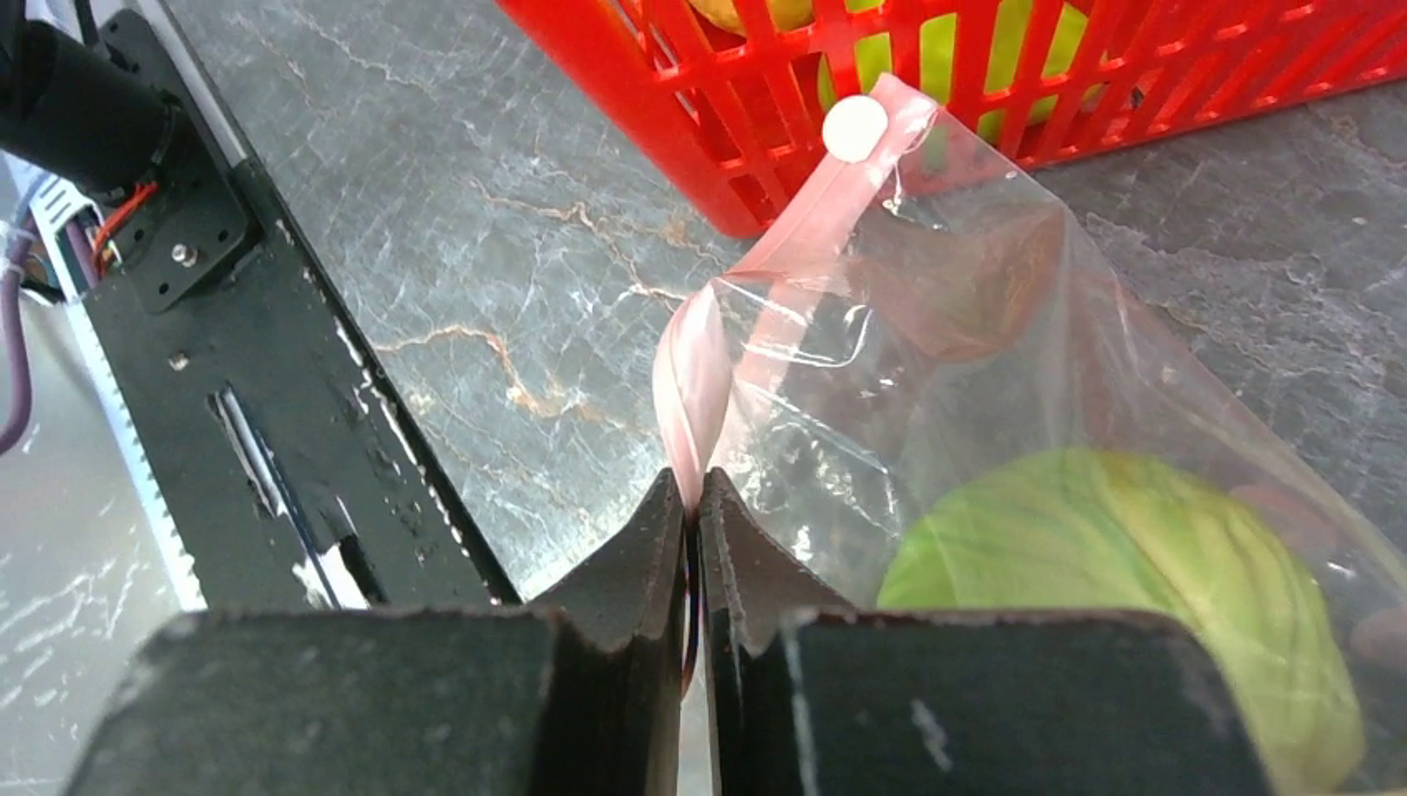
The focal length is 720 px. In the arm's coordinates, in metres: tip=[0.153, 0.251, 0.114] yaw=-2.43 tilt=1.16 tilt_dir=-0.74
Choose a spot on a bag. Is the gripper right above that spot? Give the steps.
Bag: pixel (984, 446)
Going straight down, the gripper lands at: (781, 524)
Gap right in the image ≈ 0.068 m
Gap up in the image ≈ 0.021 m
Image right, in the arm's axes = (cos(yaw), sin(yaw)) = (cos(-2.43), sin(-2.43)) = (-0.757, -0.653)
Image up, in the arm's axes = (-sin(yaw), cos(yaw)) = (0.653, -0.757)
Move = gap right × image right + gap up × image up = 0.068 × (-0.757, -0.653) + 0.021 × (0.653, -0.757) = (-0.038, -0.060) m
Goal = tip + move = (0.153, 0.251) + (-0.038, -0.060) = (0.115, 0.191) m
Distance to move = √((-0.038)² + (-0.060)²) = 0.071 m
Lined up (within 0.02 m)? 0.071 ≥ 0.02, so no
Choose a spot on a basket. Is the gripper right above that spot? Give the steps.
Basket: pixel (1188, 65)
Going straight down, the gripper lands at: (781, 524)
Gap right in the image ≈ 0.125 m
Gap up in the image ≈ 0.114 m
Image right, in the arm's axes = (cos(yaw), sin(yaw)) = (cos(-2.43), sin(-2.43)) = (-0.757, -0.653)
Image up, in the arm's axes = (-sin(yaw), cos(yaw)) = (0.653, -0.757)
Move = gap right × image right + gap up × image up = 0.125 × (-0.757, -0.653) + 0.114 × (0.653, -0.757) = (-0.020, -0.168) m
Goal = tip + move = (0.153, 0.251) + (-0.020, -0.168) = (0.133, 0.083) m
Distance to move = √((-0.020)² + (-0.168)²) = 0.169 m
Lined up (within 0.02 m)? 0.169 ≥ 0.02, so no
